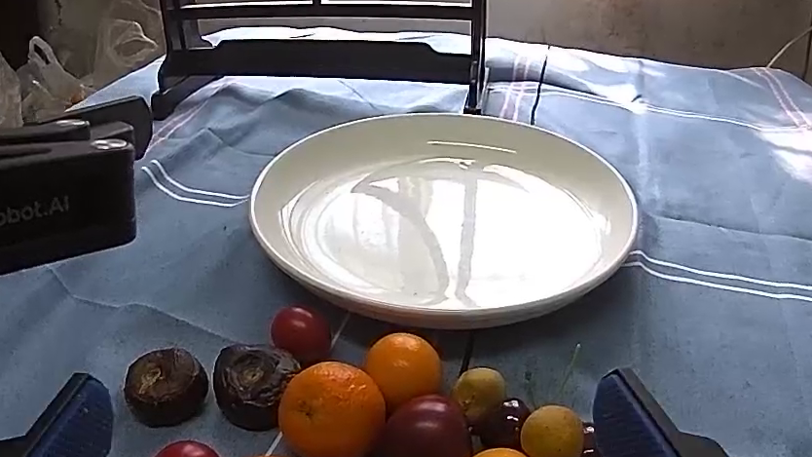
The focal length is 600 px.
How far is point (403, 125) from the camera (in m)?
0.497
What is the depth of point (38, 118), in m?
1.281
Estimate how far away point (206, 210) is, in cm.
44.5
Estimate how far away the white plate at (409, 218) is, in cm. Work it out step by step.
Physical size ≈ 24.4 cm
Edge pixels: (250, 221), (637, 221)
Apparent size = 637 - 250 = 387 px
Distance = focal length × physical size / apparent size = 600 × 24.4 / 387 = 37.8 cm
